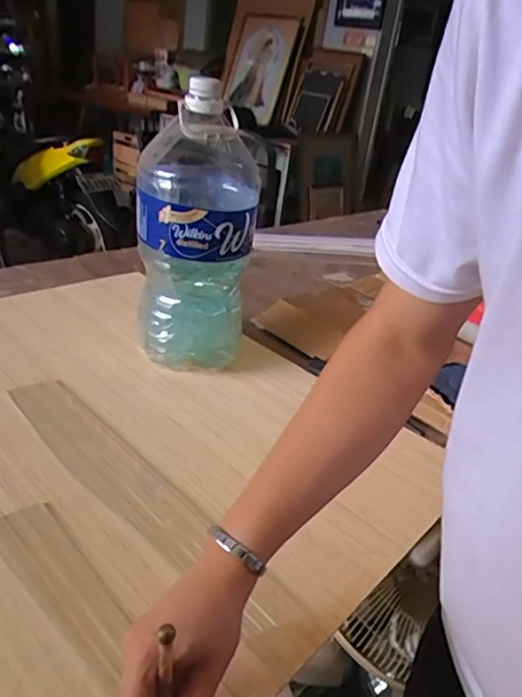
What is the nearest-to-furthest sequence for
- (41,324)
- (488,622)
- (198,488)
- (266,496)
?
1. (488,622)
2. (266,496)
3. (198,488)
4. (41,324)

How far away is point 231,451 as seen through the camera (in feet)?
2.277

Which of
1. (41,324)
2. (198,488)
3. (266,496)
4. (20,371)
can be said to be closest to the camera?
(266,496)

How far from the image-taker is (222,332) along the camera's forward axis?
2.642ft

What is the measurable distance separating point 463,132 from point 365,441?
0.246 m

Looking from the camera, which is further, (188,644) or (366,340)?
(366,340)

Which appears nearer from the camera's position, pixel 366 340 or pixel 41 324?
pixel 366 340

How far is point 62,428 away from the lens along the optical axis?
0.677 m

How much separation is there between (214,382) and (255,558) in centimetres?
44.1

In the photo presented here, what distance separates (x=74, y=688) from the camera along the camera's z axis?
414 millimetres

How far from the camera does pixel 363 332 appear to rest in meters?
0.430

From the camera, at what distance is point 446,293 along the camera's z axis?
1.148ft

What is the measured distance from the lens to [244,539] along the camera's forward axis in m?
0.412

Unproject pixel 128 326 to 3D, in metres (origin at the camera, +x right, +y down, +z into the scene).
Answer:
(-0.235, -0.038, 0.938)

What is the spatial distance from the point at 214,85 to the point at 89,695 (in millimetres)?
675

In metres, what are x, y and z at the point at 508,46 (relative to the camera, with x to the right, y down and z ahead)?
(0.112, -0.137, 0.239)

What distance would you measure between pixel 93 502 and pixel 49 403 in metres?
0.197

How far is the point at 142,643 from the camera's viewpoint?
1.169 feet

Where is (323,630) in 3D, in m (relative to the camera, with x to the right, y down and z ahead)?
(0.057, 0.257, 0.472)

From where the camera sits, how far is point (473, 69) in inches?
9.94

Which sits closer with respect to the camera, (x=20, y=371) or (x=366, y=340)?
(x=366, y=340)

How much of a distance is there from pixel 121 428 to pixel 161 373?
130 millimetres

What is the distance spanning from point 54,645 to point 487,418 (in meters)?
0.398
